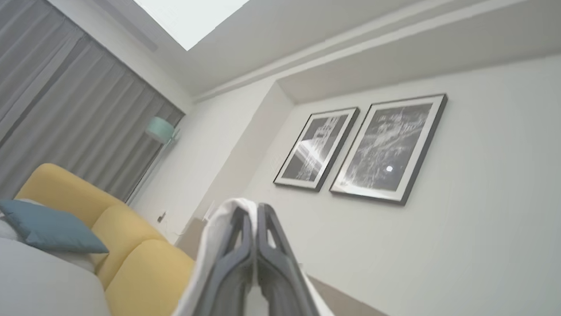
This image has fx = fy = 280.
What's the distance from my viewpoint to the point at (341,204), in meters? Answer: 1.528 meters.
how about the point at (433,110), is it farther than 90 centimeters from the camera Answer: Yes.
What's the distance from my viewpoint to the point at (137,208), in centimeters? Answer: 285.4 centimeters.
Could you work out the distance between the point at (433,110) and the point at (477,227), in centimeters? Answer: 68.4 centimeters.
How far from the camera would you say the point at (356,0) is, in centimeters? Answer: 186.4 centimeters.
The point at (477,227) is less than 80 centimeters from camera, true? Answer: No.
